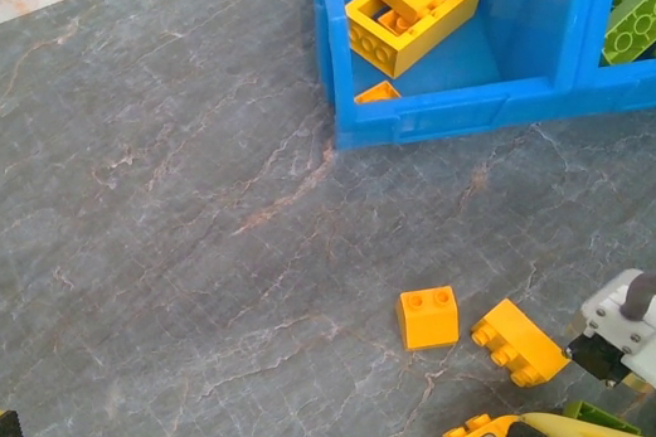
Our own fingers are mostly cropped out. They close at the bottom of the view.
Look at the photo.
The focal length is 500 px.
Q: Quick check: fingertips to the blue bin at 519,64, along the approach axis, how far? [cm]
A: 31.5 centimetres.
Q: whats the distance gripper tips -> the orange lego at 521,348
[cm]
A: 24.4 centimetres.
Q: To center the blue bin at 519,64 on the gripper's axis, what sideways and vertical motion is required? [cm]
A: Right by 18.5 centimetres, then up by 3.9 centimetres.
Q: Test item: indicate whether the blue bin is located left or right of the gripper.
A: Right.
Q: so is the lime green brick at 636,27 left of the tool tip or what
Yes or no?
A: No.
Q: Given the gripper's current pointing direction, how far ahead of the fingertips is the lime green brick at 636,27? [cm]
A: 32.6 centimetres.
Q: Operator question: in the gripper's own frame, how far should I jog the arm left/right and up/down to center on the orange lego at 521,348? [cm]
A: Right by 14.9 centimetres, then down by 10.2 centimetres.
